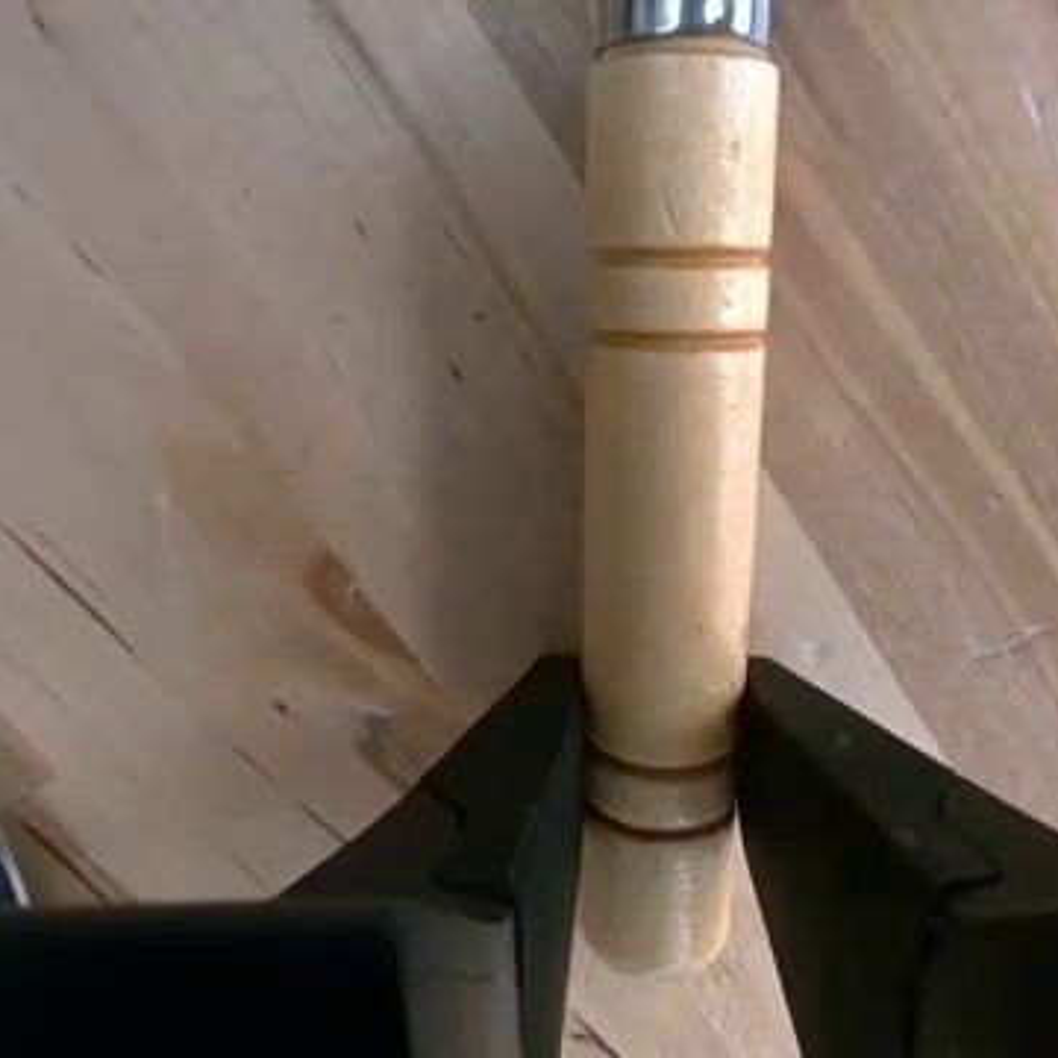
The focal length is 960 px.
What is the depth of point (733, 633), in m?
0.097
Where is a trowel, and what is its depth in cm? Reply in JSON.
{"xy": [674, 442], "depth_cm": 9.0}
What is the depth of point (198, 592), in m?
0.108
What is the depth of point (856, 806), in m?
0.071
